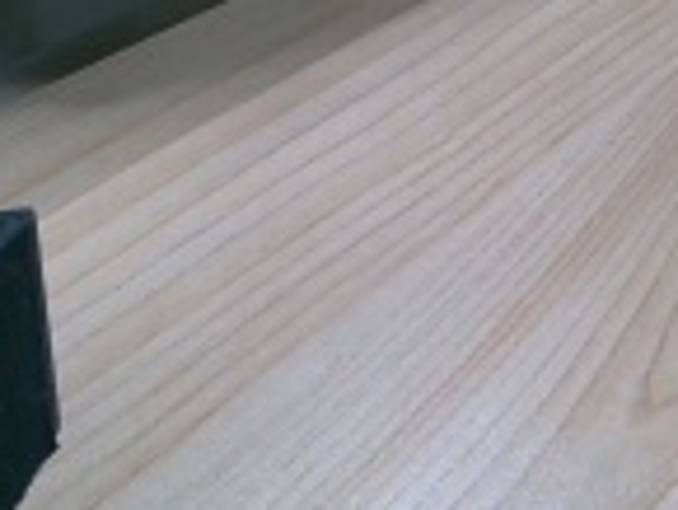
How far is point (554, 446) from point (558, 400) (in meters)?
0.011

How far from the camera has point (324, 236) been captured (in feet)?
0.716

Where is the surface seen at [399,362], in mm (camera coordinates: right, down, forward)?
(12, 20, 194)

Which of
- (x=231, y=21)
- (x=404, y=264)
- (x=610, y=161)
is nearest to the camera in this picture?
(x=404, y=264)

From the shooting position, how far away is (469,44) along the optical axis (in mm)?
274

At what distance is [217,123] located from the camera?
247mm

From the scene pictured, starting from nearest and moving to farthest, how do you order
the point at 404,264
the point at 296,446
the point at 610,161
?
the point at 296,446, the point at 404,264, the point at 610,161

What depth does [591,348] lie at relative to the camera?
0.645 feet

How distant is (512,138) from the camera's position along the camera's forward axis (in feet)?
0.802

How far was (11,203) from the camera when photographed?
225 millimetres

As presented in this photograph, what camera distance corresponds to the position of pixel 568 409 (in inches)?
7.32

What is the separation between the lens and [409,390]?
18.9 centimetres

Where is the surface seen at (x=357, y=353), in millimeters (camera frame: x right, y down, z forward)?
(4, 18, 195)

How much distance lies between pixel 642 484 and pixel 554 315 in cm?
4.0

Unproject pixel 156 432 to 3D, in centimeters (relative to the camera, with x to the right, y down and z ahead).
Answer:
(-3.1, 3.1, 18.2)

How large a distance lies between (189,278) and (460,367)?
2.28 inches

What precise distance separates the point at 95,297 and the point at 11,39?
0.071m

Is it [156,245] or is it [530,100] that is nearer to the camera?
[156,245]

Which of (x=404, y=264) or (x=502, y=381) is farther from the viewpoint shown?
(x=404, y=264)

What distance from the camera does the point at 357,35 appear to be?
275 millimetres

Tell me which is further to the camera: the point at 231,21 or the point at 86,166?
the point at 231,21

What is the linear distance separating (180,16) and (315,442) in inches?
5.78

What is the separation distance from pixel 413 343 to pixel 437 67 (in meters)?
0.096
